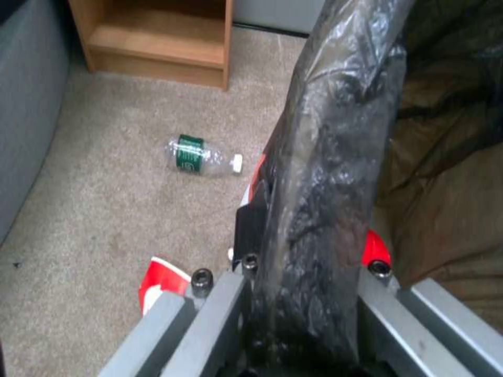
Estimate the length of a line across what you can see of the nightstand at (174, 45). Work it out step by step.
Real size ≈ 38.5 cm
Edges: (81, 45), (230, 45)
Size in the image = 230 − 81 = 149 px
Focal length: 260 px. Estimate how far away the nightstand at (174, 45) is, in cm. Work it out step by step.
Depth = focal length × real size ÷ size in the image = 260 × 38.5 ÷ 149 = 67.2 cm
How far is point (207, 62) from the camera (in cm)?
70.4
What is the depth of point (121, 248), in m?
0.49
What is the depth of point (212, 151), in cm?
57.4
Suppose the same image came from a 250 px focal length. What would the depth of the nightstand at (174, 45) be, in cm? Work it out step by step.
Depth = focal length × real size ÷ size in the image = 250 × 38.5 ÷ 149 = 64.6 cm
